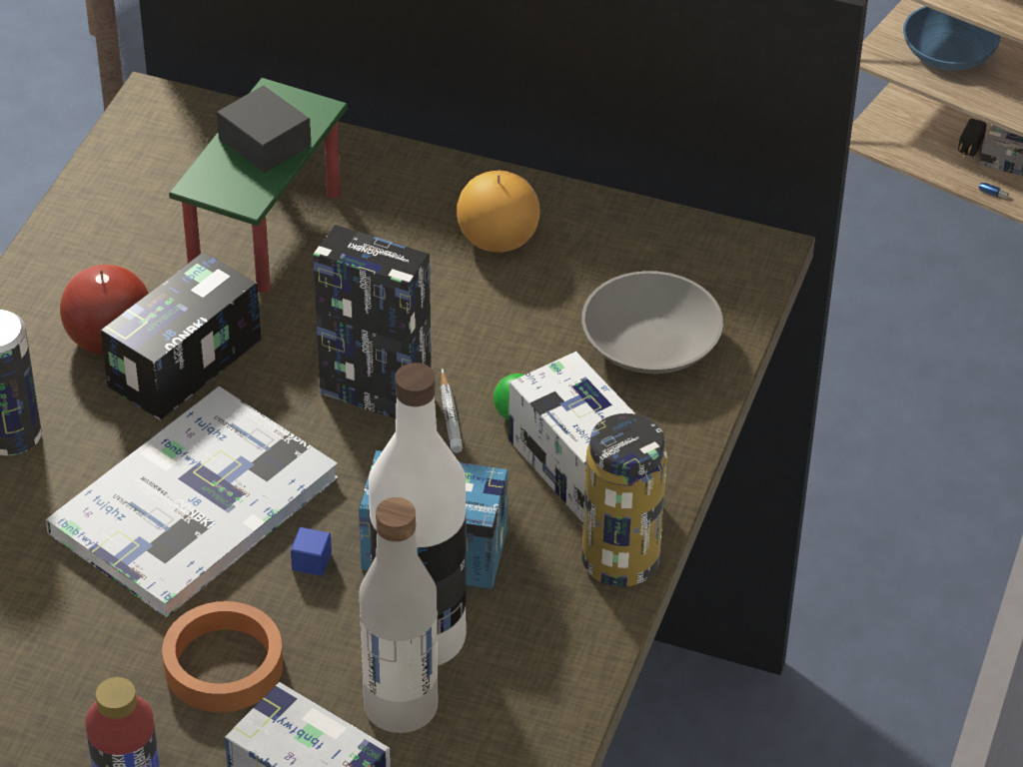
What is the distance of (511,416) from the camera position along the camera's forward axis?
2.49 m

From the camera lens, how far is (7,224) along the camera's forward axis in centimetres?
376.5

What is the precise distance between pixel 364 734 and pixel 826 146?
0.80 meters

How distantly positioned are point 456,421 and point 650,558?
0.24 meters

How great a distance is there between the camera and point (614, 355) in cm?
258.2

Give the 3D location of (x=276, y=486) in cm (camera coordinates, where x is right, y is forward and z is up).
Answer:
(-20.2, 244.9, -8.9)

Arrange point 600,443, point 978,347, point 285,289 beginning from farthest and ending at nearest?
point 978,347 > point 285,289 > point 600,443

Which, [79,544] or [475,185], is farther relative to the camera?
[475,185]

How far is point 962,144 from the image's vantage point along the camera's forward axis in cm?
385.3

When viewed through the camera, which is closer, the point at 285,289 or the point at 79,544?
the point at 79,544

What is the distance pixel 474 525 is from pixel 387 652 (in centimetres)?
16.8

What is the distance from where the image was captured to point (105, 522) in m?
2.42

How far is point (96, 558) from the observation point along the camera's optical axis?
2.40 m

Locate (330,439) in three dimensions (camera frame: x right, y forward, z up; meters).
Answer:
(-0.160, 2.514, -0.050)

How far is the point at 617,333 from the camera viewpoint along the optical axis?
2.61 m

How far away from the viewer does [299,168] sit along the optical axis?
2.62 m

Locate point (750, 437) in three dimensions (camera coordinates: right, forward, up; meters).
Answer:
(0.251, 2.996, -0.057)

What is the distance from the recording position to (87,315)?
2533 millimetres

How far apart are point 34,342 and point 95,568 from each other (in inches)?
11.17

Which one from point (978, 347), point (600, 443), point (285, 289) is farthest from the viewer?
point (978, 347)

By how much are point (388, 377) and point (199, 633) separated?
0.973 feet

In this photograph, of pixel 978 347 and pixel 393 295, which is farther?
pixel 978 347

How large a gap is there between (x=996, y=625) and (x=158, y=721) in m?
0.73
